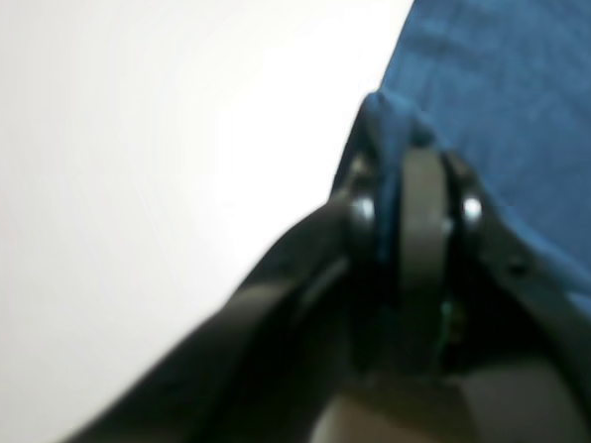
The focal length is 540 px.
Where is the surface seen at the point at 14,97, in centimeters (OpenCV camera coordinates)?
(-11.6, -5.3, 25.5)

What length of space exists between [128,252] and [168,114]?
6.3 cm

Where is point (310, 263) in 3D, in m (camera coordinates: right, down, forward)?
(0.003, 0.007, 0.088)

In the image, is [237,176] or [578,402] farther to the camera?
[237,176]

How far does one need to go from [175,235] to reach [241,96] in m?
0.069

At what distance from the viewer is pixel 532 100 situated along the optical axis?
23.2cm

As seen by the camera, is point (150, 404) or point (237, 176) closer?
point (150, 404)

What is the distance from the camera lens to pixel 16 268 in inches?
8.80

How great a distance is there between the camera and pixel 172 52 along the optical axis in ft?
0.852

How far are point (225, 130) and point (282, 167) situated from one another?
0.031m

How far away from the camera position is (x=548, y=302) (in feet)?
0.240

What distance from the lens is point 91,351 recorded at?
20.9cm

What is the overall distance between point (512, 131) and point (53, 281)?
19.5cm

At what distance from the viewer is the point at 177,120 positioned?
0.803ft

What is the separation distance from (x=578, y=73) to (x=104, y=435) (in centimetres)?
25.1

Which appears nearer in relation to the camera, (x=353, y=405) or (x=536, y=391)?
(x=536, y=391)

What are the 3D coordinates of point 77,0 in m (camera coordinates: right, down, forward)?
(-0.099, -0.104, 0.276)

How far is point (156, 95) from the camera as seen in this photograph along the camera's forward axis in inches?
9.87

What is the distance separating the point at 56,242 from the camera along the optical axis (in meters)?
0.227

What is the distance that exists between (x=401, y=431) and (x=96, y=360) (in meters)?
0.111

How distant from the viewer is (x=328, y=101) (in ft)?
0.796
